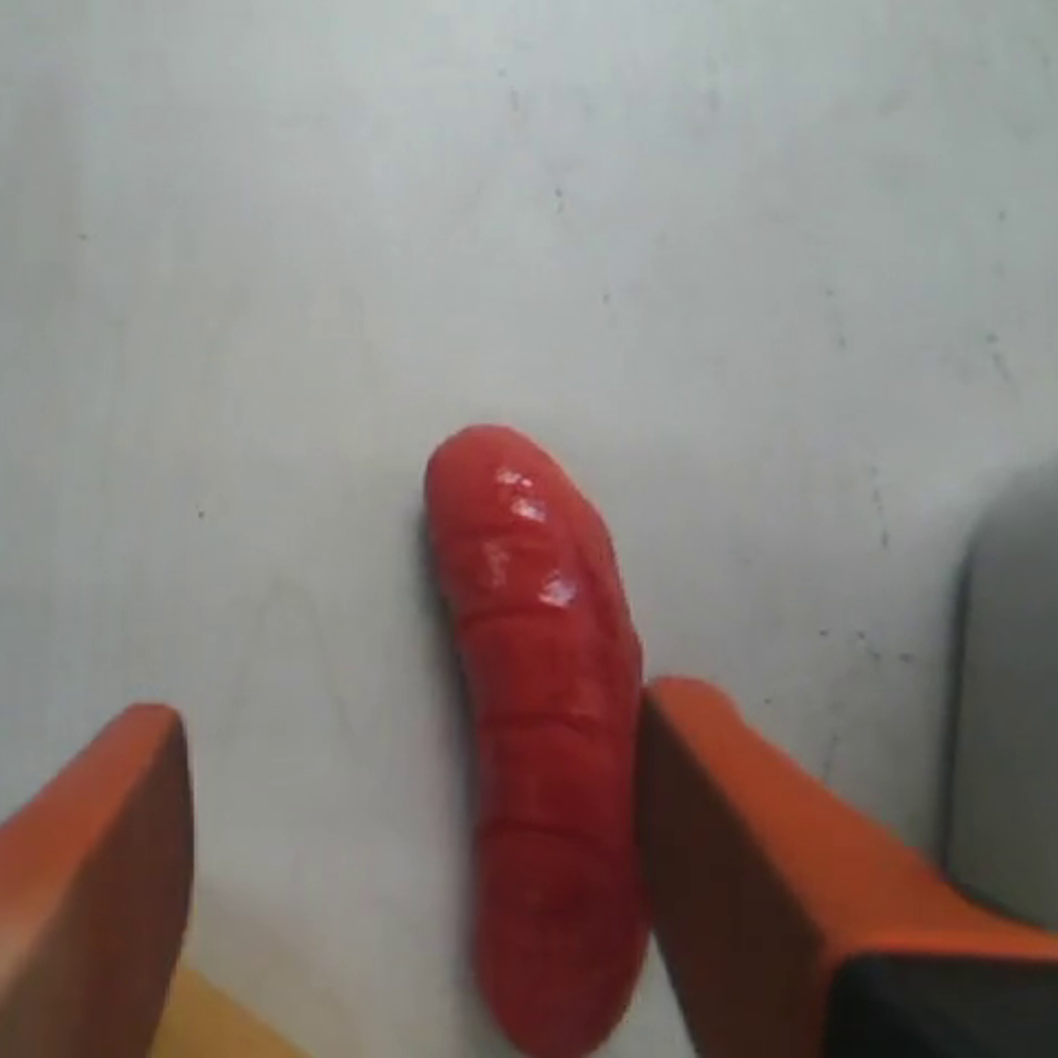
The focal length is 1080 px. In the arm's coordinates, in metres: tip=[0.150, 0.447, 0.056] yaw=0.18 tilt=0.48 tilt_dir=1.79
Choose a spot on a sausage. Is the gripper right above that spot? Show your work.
Sausage: at (543, 728)
Where the gripper would land: (415, 724)
Error right in the image ~ 0.019 m
Error up in the image ~ 0.002 m
Image right, in the arm's axes = (cos(yaw), sin(yaw)) = (cos(0.18), sin(0.18)) = (0.984, 0.179)
Image up, in the arm's axes = (-sin(yaw), cos(yaw)) = (-0.179, 0.984)
Move = error right * image right + error up * image up = 0.019 * (0.984, 0.179) + 0.002 * (-0.179, 0.984) = (0.018, 0.005) m
Target = tip + move = (0.150, 0.447) + (0.018, 0.005) = (0.168, 0.452) m
Length of the move = sqrt(0.018**2 + 0.005**2) = 0.019 m
Lined up (within 0.02 m)? 0.019 < 0.02, so yes
